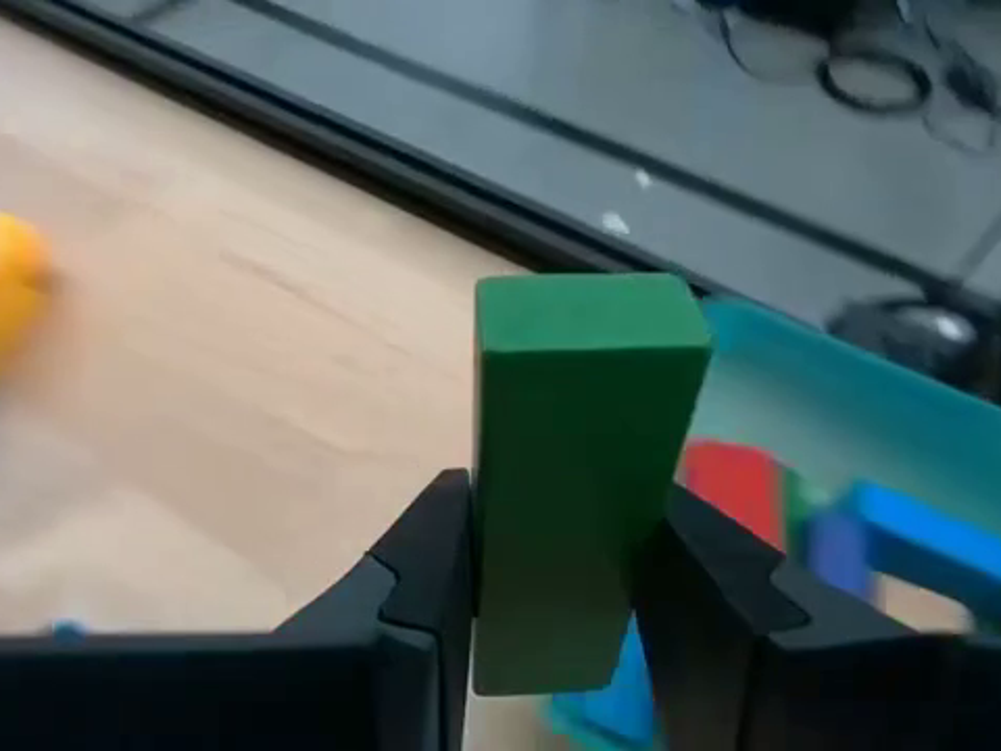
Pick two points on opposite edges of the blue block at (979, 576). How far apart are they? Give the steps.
Actual size ≈ 2.2 cm
Edge pixels: (967, 605), (996, 538)
Size in the image = √((996 − 967)² + (605 − 538)²) = 73 px
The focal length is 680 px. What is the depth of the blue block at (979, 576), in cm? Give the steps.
Depth = focal length × actual size / size in the image = 680 × 2.2 / 73 = 20.5 cm
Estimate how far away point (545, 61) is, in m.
1.878
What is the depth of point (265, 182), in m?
0.308
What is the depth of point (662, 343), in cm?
6.9
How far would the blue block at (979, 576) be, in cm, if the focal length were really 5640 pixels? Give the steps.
Depth = focal length × actual size / size in the image = 5640 × 2.2 / 73 = 170.0 cm
